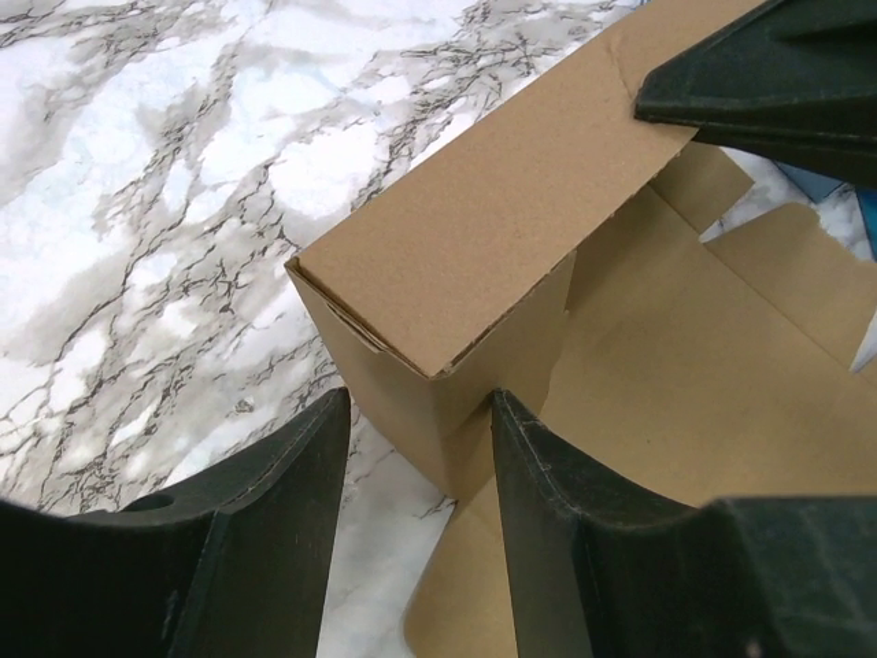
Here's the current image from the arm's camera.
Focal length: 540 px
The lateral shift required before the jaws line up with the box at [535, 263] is 2.9 cm to the right.
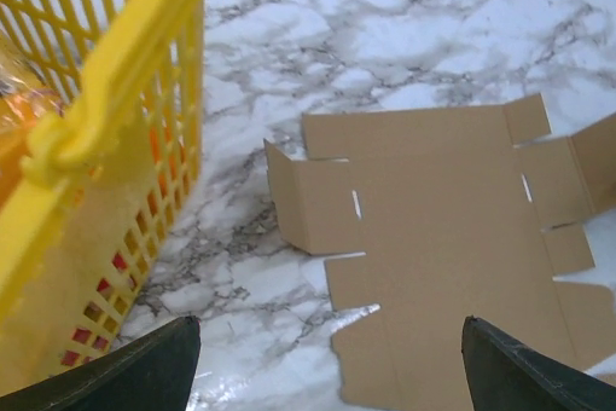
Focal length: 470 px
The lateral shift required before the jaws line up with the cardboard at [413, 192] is 6.8 cm to the right.
